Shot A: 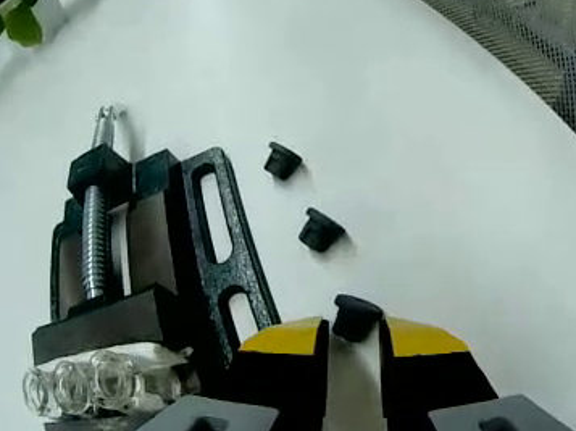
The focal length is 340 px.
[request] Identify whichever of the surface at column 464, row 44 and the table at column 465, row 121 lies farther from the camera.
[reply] the surface at column 464, row 44
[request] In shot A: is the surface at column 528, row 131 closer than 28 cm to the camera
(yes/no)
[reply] yes
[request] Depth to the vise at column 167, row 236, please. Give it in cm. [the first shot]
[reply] ~14.2 cm
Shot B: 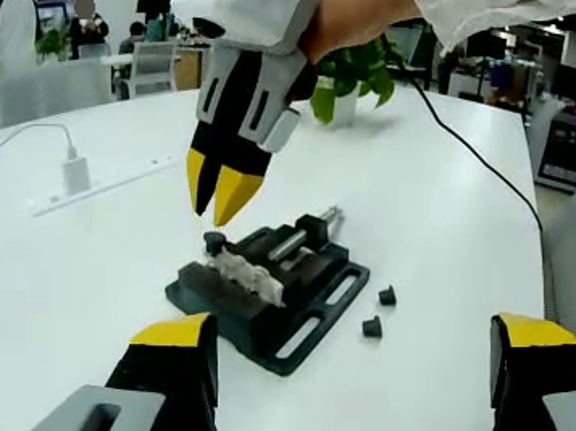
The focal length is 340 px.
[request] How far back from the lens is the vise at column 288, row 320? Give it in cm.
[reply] ~26.8 cm
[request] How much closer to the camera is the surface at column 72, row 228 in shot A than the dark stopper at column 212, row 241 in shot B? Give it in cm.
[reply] 10.2 cm
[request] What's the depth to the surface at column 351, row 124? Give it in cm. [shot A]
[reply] ~18.0 cm
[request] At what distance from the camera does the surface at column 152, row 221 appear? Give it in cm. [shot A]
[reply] ~14.8 cm
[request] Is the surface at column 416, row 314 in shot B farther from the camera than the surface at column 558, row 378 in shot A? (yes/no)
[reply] yes
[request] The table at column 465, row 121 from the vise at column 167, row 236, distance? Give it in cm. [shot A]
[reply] ~16.1 cm
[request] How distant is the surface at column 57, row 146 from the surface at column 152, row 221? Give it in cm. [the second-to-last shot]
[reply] ~19.8 cm
